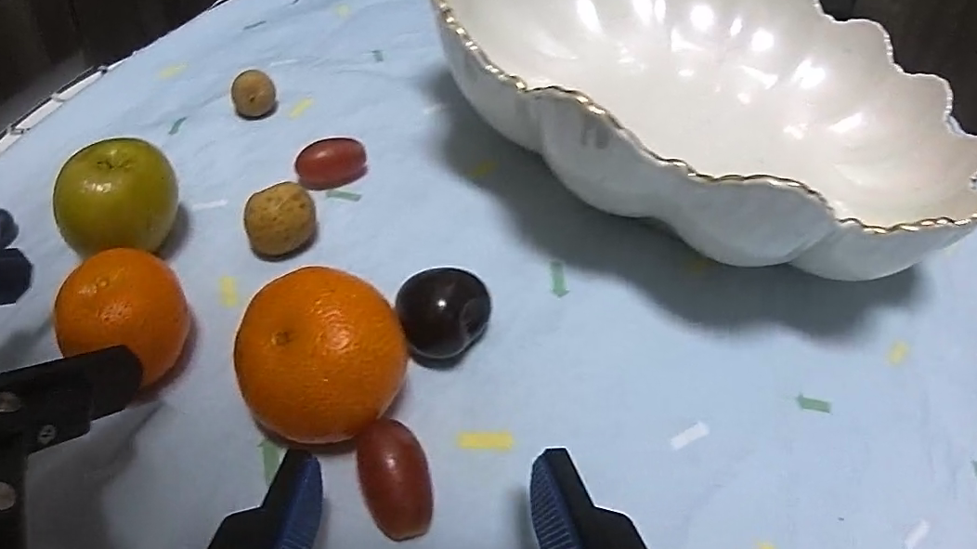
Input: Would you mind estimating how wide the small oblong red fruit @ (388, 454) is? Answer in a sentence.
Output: In reality, the small oblong red fruit @ (388, 454) is 0.017 meters wide.
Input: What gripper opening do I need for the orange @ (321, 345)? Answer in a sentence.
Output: The physical width of the orange @ (321, 345) comes out to 0.044 meters.
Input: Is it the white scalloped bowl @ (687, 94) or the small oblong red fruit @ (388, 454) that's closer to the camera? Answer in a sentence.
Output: Of the white scalloped bowl @ (687, 94) and the small oblong red fruit @ (388, 454), the camera is closer to the small oblong red fruit.
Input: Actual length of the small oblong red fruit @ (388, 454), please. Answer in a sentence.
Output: The maximum extent of the small oblong red fruit @ (388, 454) is roughly 0.031 meters.
